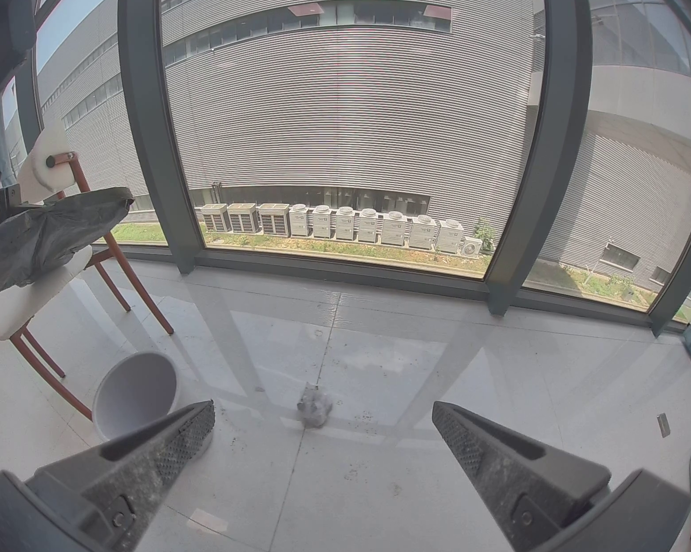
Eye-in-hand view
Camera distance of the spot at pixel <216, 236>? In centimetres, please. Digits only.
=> 105.5
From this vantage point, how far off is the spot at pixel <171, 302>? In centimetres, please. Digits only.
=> 84.7
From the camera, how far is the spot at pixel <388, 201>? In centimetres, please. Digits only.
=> 85.6
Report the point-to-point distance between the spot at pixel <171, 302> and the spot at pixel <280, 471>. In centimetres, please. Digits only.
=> 83.3
